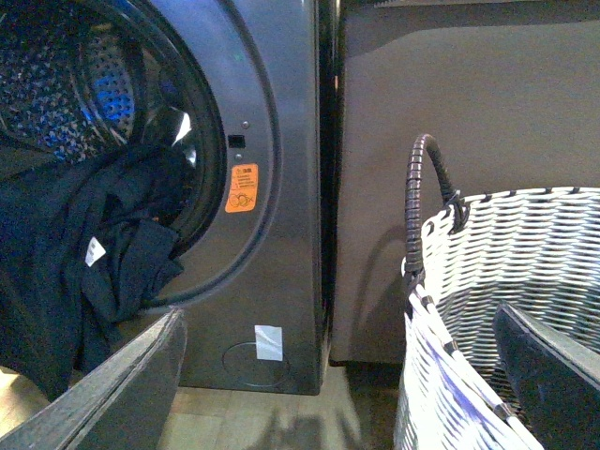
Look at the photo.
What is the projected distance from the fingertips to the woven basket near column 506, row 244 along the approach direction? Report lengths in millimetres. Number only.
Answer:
288
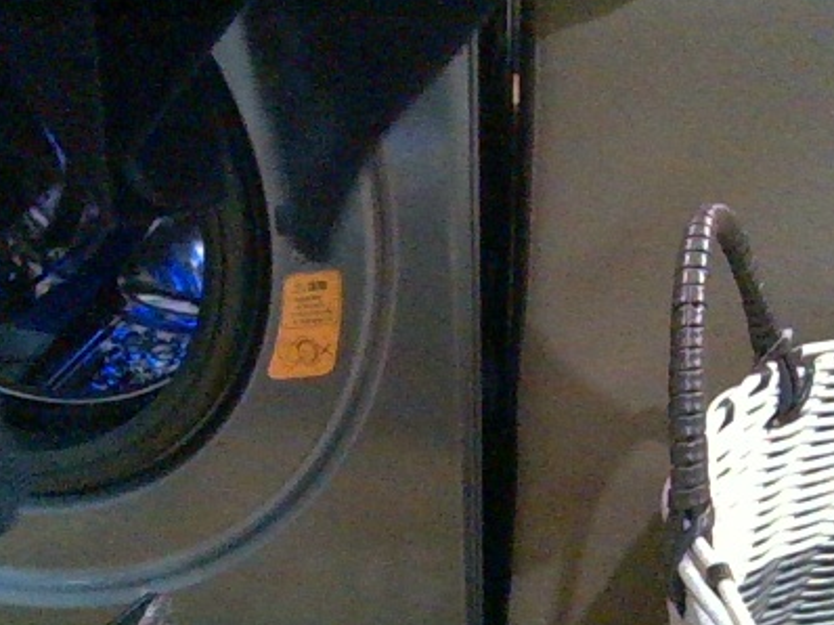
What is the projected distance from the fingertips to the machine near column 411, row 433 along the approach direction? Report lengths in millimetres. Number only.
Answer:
336
